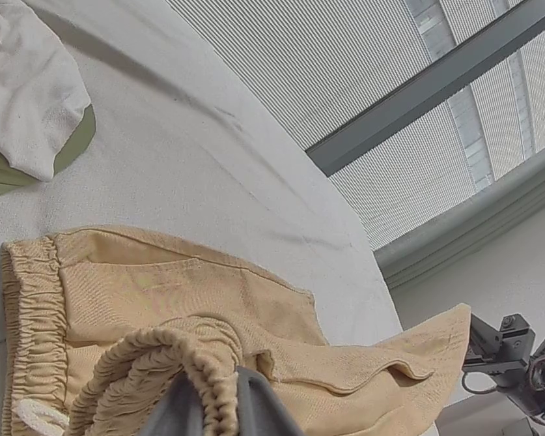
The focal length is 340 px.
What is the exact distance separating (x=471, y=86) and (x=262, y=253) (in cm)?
139.8

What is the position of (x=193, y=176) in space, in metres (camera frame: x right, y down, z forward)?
(-0.103, -0.055, 0.430)

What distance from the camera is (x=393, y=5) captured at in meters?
1.152

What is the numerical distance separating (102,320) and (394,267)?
1899mm

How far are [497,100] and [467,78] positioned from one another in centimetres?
29.8

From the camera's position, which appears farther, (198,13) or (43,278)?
(198,13)

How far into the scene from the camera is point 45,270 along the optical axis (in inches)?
6.60

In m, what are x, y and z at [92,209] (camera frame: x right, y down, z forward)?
(-0.150, -0.006, 0.257)

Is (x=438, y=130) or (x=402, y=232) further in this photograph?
(x=402, y=232)

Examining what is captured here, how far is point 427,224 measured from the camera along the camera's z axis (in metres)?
1.821

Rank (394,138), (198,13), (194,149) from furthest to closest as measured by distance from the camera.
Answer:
1. (394,138)
2. (198,13)
3. (194,149)

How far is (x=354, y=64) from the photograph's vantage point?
1.299 meters

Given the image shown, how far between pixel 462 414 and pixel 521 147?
164.9 centimetres

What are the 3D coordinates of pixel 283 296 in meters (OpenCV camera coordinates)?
(0.016, 0.104, 0.450)

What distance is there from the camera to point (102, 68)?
0.365 m

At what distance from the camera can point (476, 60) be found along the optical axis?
4.100ft

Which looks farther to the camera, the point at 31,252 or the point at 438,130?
the point at 438,130

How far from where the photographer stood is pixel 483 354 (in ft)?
1.339

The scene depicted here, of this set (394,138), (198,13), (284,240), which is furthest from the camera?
(394,138)

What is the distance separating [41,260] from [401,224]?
73.92 inches

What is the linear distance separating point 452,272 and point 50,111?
220.9cm

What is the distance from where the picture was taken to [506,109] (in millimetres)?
1478

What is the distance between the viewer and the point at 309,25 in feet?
3.755
